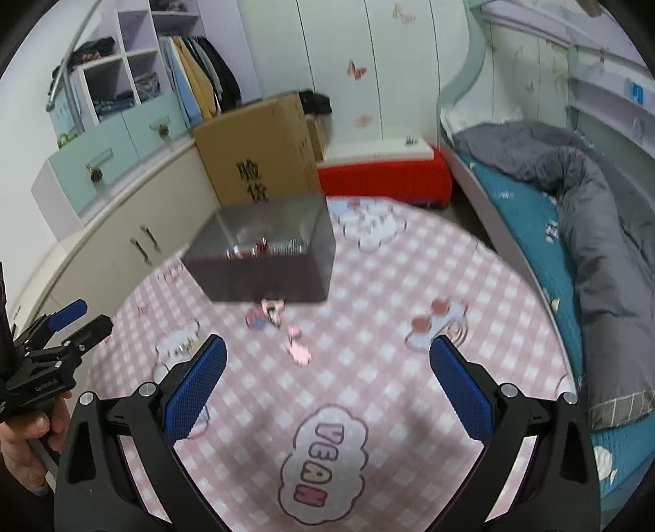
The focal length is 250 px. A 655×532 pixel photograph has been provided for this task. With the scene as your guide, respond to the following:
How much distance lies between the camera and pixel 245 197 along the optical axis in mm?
1127

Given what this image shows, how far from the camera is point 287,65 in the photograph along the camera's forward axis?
1189 millimetres

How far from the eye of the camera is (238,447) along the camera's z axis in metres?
0.15

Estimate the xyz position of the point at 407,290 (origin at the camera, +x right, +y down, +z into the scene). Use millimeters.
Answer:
(77, 23, 233)

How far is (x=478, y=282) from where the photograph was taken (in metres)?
0.22

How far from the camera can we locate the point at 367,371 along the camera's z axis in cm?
18.6

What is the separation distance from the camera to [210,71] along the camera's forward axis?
96.9 cm

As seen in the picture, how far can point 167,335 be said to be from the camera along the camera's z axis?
24.8cm

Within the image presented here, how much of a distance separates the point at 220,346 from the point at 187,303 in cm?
22.0

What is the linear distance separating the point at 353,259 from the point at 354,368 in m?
0.12

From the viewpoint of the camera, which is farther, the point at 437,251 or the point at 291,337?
the point at 437,251

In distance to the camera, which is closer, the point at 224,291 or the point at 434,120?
the point at 224,291

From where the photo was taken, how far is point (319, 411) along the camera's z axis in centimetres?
16.9

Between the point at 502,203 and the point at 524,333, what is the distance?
31.83 inches

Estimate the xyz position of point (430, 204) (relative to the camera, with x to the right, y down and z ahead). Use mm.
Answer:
(671, -401, 1513)

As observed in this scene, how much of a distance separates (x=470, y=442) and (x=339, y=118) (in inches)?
66.87

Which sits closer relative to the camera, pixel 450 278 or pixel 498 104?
pixel 450 278
